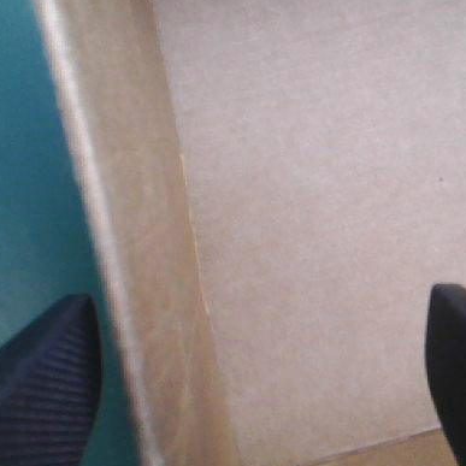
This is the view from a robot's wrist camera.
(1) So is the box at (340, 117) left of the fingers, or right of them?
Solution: Right.
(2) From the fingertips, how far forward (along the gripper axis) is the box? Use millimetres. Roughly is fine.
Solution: Around 93 millimeters.
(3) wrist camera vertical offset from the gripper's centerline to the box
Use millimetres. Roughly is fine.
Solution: 19 millimeters up.
